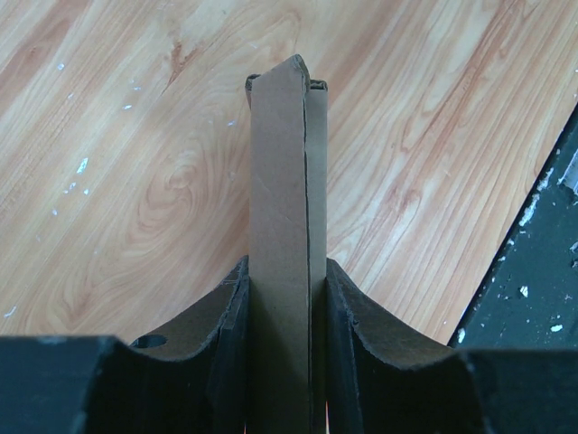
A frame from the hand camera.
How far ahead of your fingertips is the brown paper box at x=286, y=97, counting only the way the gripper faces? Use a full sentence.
The forward offset of the brown paper box at x=286, y=97 from the gripper's fingertips along the tool axis is 20 millimeters.
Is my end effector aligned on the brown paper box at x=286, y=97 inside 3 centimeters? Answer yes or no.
No
